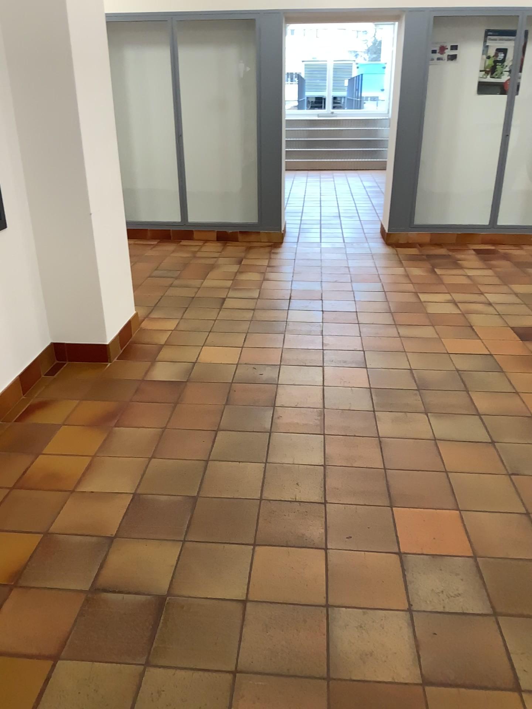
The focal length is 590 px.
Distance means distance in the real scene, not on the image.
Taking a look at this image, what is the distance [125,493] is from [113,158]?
2.10 meters

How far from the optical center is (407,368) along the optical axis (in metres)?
3.41

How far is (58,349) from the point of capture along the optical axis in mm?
3457

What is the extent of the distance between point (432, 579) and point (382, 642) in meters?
0.32

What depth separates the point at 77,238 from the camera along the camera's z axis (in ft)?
10.6

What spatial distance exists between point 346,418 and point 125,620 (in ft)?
4.79

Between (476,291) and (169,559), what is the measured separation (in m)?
3.60

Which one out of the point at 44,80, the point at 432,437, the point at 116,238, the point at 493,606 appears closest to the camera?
the point at 493,606

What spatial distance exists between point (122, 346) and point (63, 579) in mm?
1912

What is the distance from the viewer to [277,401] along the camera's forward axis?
3.05 m

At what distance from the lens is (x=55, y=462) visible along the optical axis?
254 cm

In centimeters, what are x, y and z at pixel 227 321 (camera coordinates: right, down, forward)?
(-26, -18, 413)

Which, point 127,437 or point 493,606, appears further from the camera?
point 127,437

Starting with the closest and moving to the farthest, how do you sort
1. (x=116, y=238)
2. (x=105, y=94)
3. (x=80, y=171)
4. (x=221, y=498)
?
(x=221, y=498) < (x=80, y=171) < (x=105, y=94) < (x=116, y=238)

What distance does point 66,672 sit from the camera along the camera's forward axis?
1.62 metres

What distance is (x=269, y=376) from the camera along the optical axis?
10.9 ft

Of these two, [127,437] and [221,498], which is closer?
[221,498]

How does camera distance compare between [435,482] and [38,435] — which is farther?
[38,435]

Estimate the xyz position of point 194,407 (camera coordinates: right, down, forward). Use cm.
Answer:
(-36, 31, 300)

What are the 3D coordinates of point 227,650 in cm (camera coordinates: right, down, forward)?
(-11, 87, 168)

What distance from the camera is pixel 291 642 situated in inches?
67.2

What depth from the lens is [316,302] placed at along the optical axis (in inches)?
177

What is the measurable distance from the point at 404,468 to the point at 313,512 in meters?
0.50
